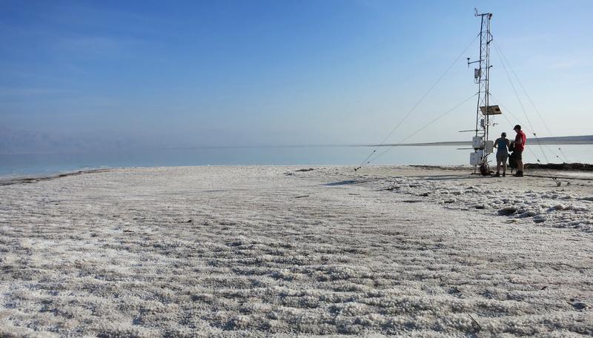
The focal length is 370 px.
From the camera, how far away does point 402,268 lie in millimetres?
3652

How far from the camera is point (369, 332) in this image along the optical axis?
2467 millimetres

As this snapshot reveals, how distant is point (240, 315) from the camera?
2754mm

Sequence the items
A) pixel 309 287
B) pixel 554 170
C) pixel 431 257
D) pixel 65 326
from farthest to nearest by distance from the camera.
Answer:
1. pixel 554 170
2. pixel 431 257
3. pixel 309 287
4. pixel 65 326

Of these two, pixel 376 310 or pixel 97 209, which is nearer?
pixel 376 310

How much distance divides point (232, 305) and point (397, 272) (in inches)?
63.8

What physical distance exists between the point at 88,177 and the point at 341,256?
54.3ft

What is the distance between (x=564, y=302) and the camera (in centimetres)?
278

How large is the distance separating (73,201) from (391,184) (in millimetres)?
8732

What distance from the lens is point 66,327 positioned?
8.66 ft

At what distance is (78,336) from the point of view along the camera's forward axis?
2.51 meters

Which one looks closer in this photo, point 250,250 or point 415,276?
point 415,276

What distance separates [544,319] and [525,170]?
16.4 m

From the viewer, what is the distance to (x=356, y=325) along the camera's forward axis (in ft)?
8.44

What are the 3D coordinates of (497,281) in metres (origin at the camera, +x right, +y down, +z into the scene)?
(1.79, 1.00, 3.24)

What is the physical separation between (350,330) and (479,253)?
2.27 m

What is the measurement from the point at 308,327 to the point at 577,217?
5164mm

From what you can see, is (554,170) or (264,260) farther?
(554,170)

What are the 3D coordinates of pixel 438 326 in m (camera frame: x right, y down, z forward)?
(0.98, 1.08, 2.51)

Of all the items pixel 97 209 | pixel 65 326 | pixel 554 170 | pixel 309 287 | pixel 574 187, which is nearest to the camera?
pixel 65 326

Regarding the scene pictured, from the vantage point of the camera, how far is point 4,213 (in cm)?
750

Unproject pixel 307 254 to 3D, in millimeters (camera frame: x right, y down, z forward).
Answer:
(134, 995, 4242)

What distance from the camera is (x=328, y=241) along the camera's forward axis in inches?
189
